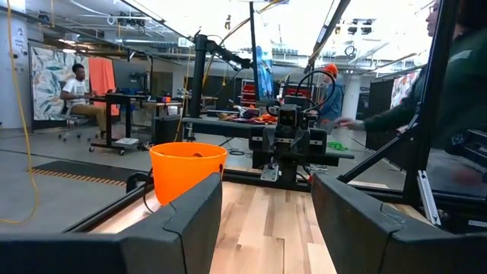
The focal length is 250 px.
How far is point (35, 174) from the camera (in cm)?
296.1
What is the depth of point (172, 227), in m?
0.061
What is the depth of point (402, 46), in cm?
476.6
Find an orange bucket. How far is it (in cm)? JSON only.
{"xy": [185, 160], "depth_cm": 51.5}
